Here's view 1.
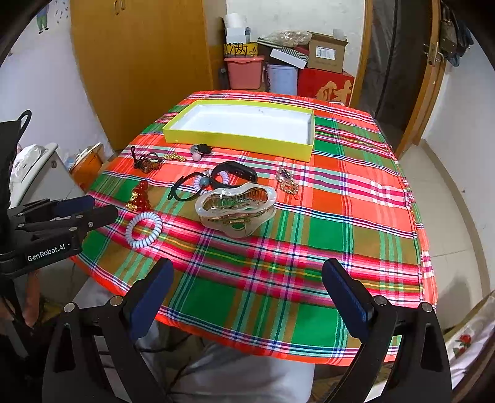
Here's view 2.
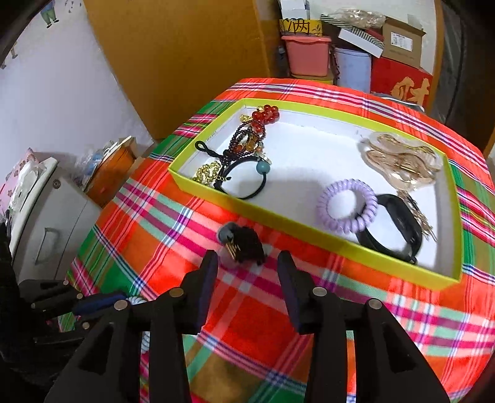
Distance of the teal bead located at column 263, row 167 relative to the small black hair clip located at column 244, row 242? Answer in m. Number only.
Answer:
0.08
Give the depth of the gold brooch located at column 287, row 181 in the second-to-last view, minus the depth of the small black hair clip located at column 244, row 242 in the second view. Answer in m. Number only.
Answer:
0.13
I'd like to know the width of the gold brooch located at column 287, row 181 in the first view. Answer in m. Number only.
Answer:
0.04
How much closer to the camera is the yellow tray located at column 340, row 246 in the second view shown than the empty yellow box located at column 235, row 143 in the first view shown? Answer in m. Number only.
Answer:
0.19
